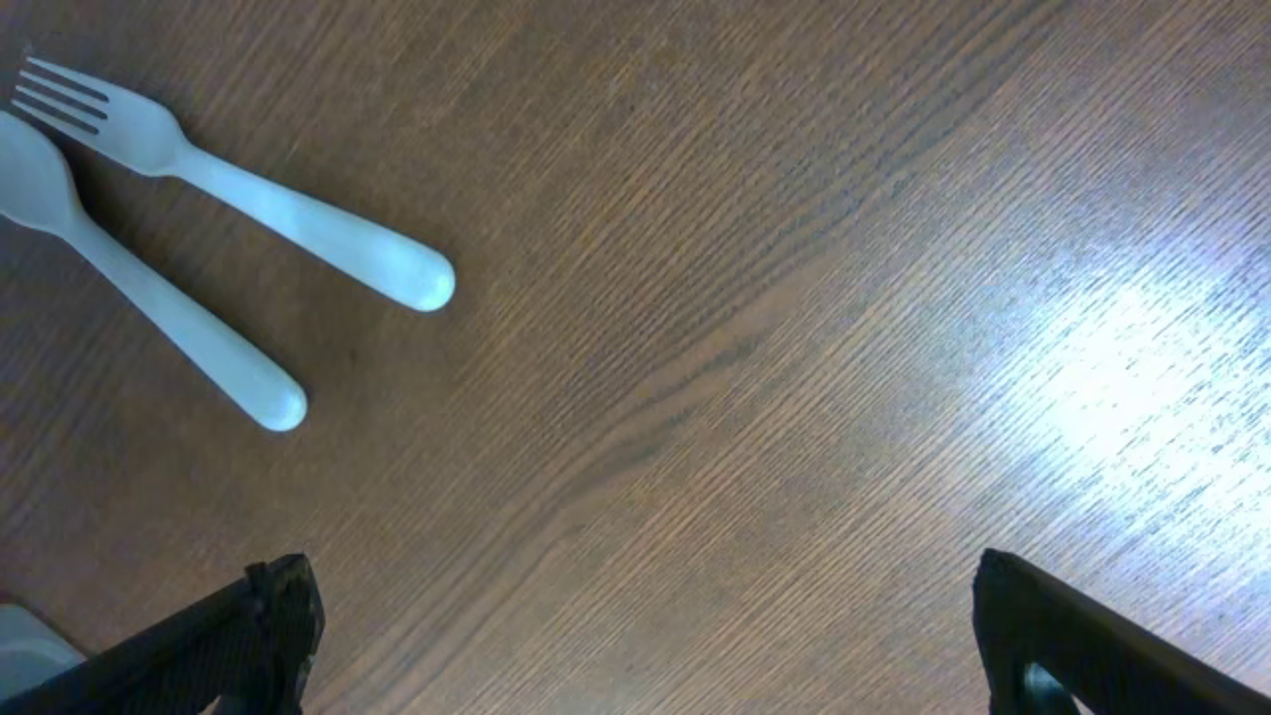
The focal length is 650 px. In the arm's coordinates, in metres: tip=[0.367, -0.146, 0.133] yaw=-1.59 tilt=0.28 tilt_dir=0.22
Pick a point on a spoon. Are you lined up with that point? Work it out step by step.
Spoon: at (42, 207)
Spot straight below the gripper: (658, 391)
Error right in the image ≈ -0.221 m
Error up in the image ≈ 0.064 m
Image right, in the arm's axes = (cos(yaw), sin(yaw)) = (cos(-1.59), sin(-1.59)) = (-0.019, -1.000)
Image up, in the arm's axes = (-sin(yaw), cos(yaw)) = (1.000, -0.019)
Move = error right * image right + error up * image up = -0.221 * (-0.019, -1.000) + 0.064 * (1.000, -0.019) = (0.068, 0.220) m
Target = tip + move = (0.367, -0.146) + (0.068, 0.220) = (0.435, 0.074) m
Distance to move = sqrt(0.068^2 + 0.220^2) = 0.230 m
Lined up (within 0.02 m)? 0.230 >= 0.02, so no
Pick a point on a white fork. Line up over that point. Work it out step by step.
White fork: at (390, 261)
Spot straight below the gripper: (658, 391)
Error right in the image ≈ -0.094 m
Error up in the image ≈ 0.045 m
Image right, in the arm's axes = (cos(yaw), sin(yaw)) = (cos(-1.59), sin(-1.59)) = (-0.019, -1.000)
Image up, in the arm's axes = (-sin(yaw), cos(yaw)) = (1.000, -0.019)
Move = error right * image right + error up * image up = -0.094 * (-0.019, -1.000) + 0.045 * (1.000, -0.019) = (0.047, 0.093) m
Target = tip + move = (0.367, -0.146) + (0.047, 0.093) = (0.414, -0.053) m
Distance to move = sqrt(0.047^2 + 0.093^2) = 0.104 m
Lined up already (within 0.02 m)? 0.104 >= 0.02, so no
